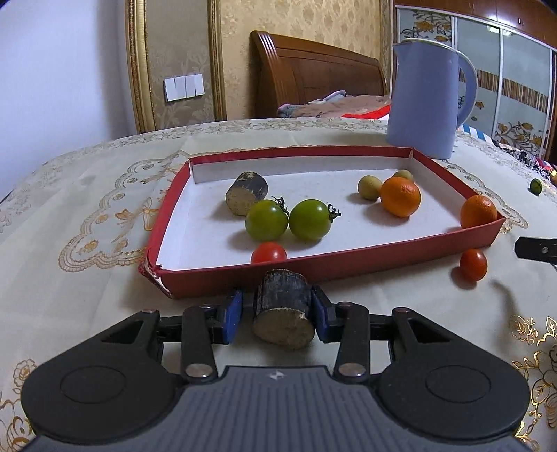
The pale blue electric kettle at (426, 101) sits 381 millimetres from the camera.
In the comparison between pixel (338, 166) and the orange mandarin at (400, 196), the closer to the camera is the orange mandarin at (400, 196).
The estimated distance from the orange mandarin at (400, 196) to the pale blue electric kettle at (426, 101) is 303 millimetres.
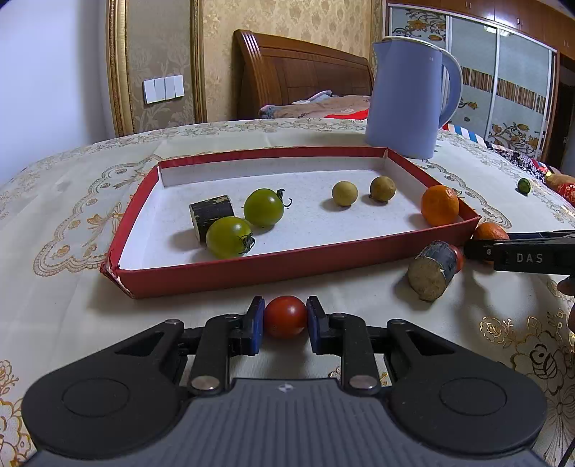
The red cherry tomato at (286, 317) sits 132 millimetres from the camera.
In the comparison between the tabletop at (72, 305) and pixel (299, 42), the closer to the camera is the tabletop at (72, 305).
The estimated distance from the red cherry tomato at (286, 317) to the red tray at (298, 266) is 57 millimetres.
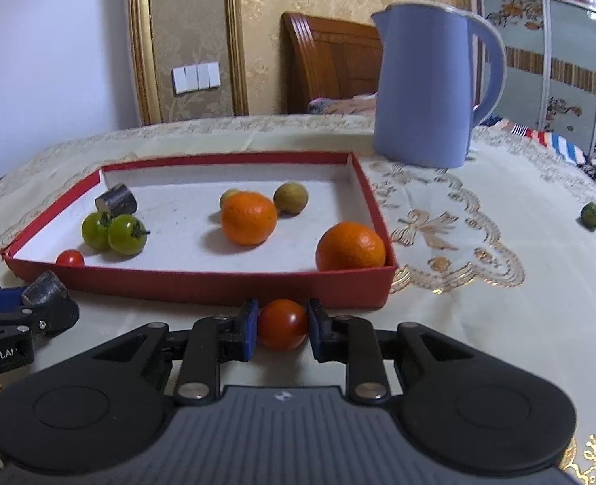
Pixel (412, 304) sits 184 millimetres from the camera.
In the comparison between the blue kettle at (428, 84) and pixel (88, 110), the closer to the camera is the blue kettle at (428, 84).
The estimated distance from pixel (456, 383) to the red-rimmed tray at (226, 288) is 138 millimetres.
